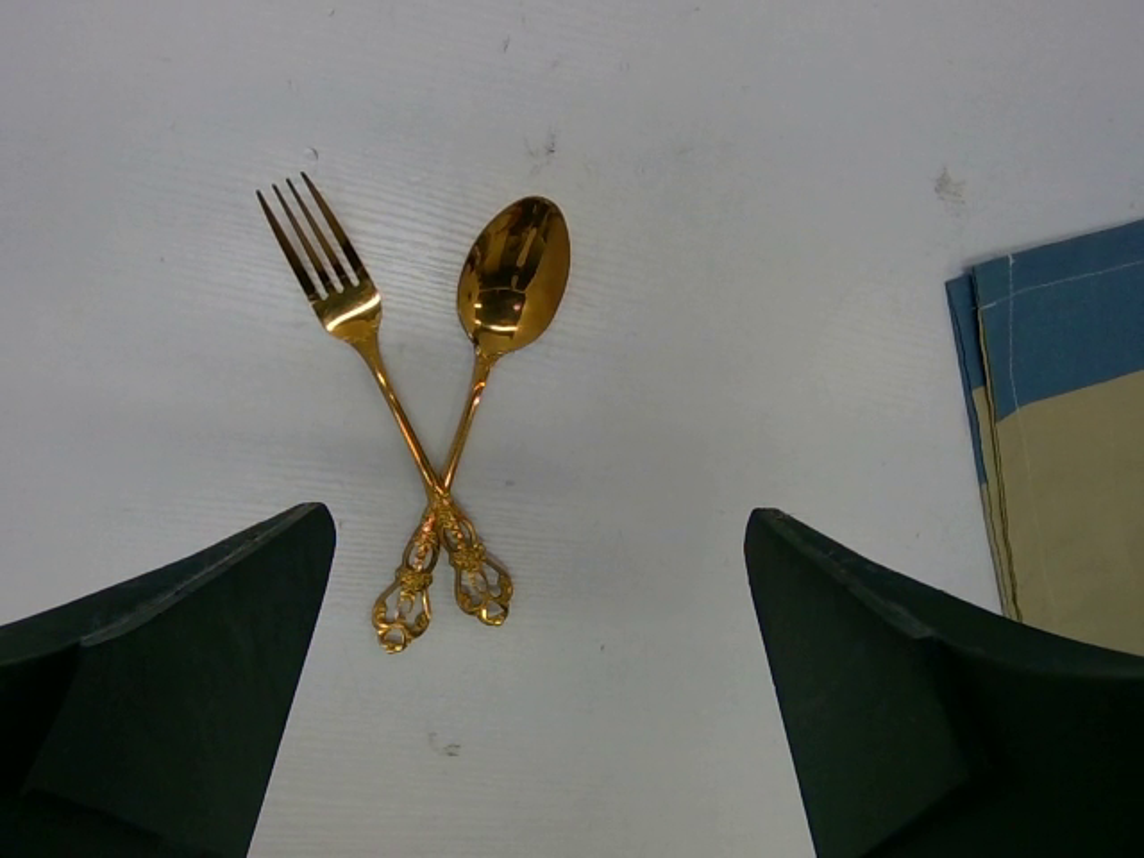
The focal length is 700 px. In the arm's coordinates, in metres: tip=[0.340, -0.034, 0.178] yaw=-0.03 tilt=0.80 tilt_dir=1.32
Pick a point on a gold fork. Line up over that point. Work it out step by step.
Gold fork: at (347, 308)
Spot straight below the gripper: (472, 440)
Gap right in the picture ≈ -0.050 m
Gap up in the picture ≈ 0.056 m
Picture right, in the arm's axes = (cos(yaw), sin(yaw)) = (cos(-0.03), sin(-0.03)) = (1.000, -0.030)
Picture up, in the arm's axes = (-sin(yaw), cos(yaw)) = (0.030, 1.000)
Move = gap right × picture right + gap up × picture up = -0.050 × (1.000, -0.030) + 0.056 × (0.030, 1.000) = (-0.048, 0.058) m
Goal = tip + move = (0.340, -0.034) + (-0.048, 0.058) = (0.292, 0.024) m
Distance to move = √((-0.048)² + 0.058²) = 0.075 m
Already lined up (within 0.02 m)? 0.075 ≥ 0.02, so no
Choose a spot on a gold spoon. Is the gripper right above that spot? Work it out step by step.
Gold spoon: at (513, 276)
Spot straight below the gripper: (472, 440)
Gap right in the picture ≈ 0.015 m
Gap up in the picture ≈ 0.067 m
Picture right, in the arm's axes = (cos(yaw), sin(yaw)) = (cos(-0.03), sin(-0.03)) = (1.000, -0.030)
Picture up, in the arm's axes = (-sin(yaw), cos(yaw)) = (0.030, 1.000)
Move = gap right × picture right + gap up × picture up = 0.015 × (1.000, -0.030) + 0.067 × (0.030, 1.000) = (0.017, 0.067) m
Goal = tip + move = (0.340, -0.034) + (0.017, 0.067) = (0.357, 0.033) m
Distance to move = √(0.017² + 0.067²) = 0.069 m
Lined up (within 0.02 m)? 0.069 ≥ 0.02, so no
